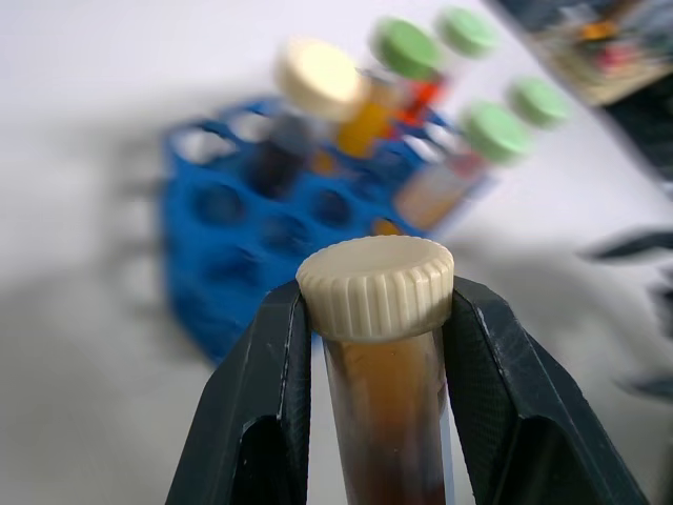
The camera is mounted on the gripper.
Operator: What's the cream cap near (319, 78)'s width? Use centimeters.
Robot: 3.8 centimeters.
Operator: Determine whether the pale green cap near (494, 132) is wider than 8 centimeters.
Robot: Nope.
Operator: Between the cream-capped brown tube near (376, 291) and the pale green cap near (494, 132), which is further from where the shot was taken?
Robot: The pale green cap.
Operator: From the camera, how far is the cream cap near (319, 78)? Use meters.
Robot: 0.167 meters.
